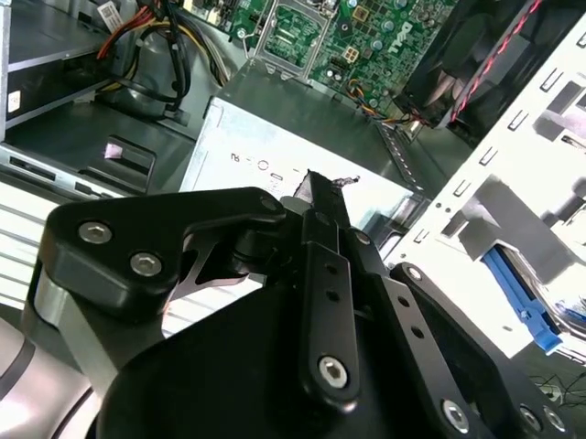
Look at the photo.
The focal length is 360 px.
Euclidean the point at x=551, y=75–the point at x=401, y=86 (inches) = 6
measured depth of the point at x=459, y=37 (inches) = 9
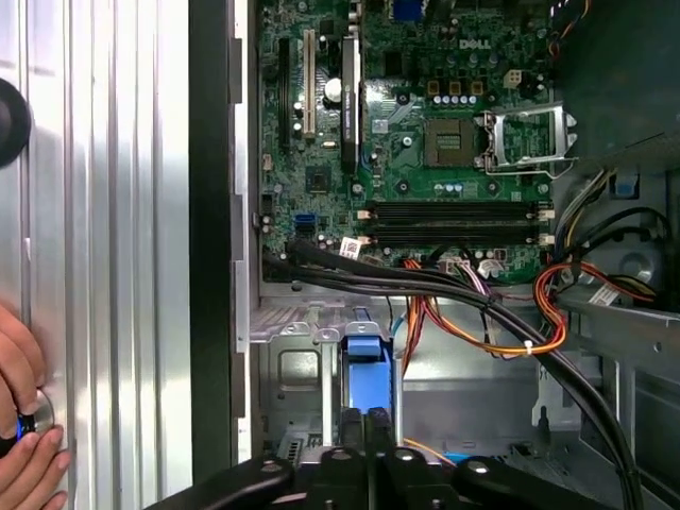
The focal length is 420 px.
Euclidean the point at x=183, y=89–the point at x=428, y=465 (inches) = 15
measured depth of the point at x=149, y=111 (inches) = 15
